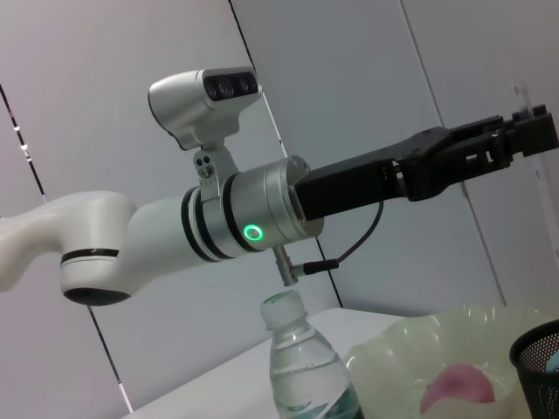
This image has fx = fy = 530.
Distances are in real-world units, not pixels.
Question: Please determine how far apart pixel 250,395 and pixel 347,263 are. Reply in plain English.
Answer: The distance is about 30 cm.

Question: What is the direct line distance between pixel 354,282 and pixel 141,303? Reply in plain English.
Answer: It's about 36 cm.

Question: From the camera, how far is pixel 141,303? Reply in plain English.
Answer: Close to 86 cm.

Question: Relative to the camera, is pixel 250,395 nearer than pixel 231,288? Return a boolean.
Answer: true

Question: What's the camera depth reading for pixel 350,231? Reply in plain English.
Answer: That's 87 cm.

